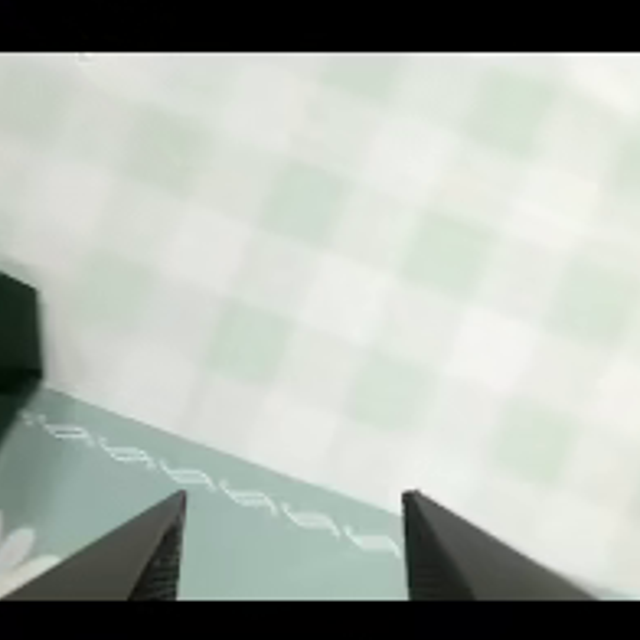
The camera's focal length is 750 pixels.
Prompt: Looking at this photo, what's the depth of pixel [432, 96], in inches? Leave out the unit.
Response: 15.9

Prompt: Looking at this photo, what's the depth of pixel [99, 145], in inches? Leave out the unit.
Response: 16.1

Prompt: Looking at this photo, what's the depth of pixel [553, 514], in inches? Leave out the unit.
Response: 15.7

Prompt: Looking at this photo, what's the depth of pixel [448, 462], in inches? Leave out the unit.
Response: 15.8

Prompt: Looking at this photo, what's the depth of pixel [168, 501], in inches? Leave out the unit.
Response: 7.2

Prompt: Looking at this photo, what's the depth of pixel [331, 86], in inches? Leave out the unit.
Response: 16.0

